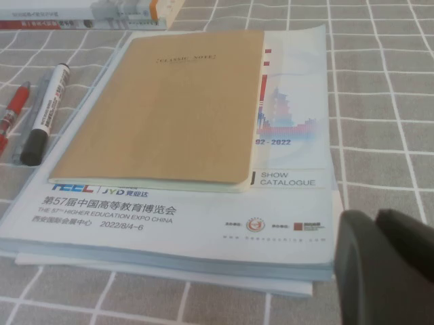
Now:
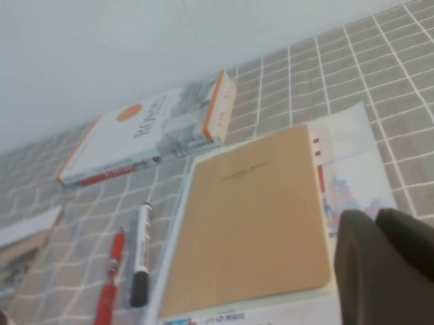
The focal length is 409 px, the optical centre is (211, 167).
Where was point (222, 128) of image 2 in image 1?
[172, 12]
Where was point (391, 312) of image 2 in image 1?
on the gripper
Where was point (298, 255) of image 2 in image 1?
[220, 151]
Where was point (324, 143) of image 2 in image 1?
[275, 55]
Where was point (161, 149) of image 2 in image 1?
[97, 13]
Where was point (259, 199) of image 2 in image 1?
[194, 89]
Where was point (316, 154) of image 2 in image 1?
[264, 63]
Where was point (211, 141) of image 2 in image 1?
[156, 23]
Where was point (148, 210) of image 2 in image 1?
[65, 72]
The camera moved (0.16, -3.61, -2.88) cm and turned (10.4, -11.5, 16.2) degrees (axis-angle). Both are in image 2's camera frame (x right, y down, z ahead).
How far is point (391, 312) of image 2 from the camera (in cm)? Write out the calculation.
Same point in image 1: it moves with the camera, so can't triangulate
Depth: about 6.4 cm
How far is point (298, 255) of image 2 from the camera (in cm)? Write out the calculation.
Same point in image 1: (220, 151)
Lens distortion: small
With the camera's turn undone = (220, 151) rotated by (-10.4, 11.5, -16.2) degrees = (309, 212)
Parallax in y = 212 - 255 = -43 px
Pixels from centre = 212 - 167 = 45 px
Depth = (focal length * move down - pixels from centre * move ahead) / parallax = (409 * (-3.61) - 45 * (-2.88)) / (-43) = (-1476.49 - (-129.6)) / (-43) = -1346.89 / (-43) = 31.3 cm
